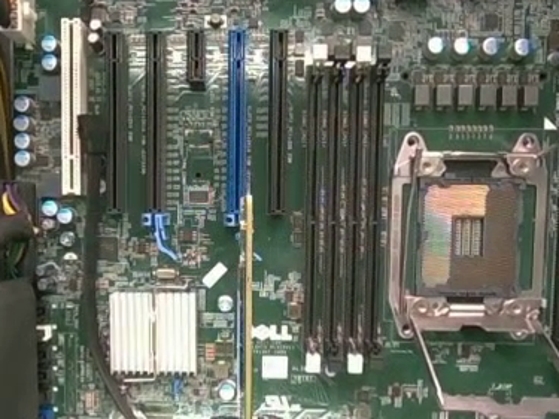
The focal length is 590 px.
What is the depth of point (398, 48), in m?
0.29
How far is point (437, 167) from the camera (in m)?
0.29
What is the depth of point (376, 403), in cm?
30.4
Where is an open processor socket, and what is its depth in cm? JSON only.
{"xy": [470, 234], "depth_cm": 29.2}
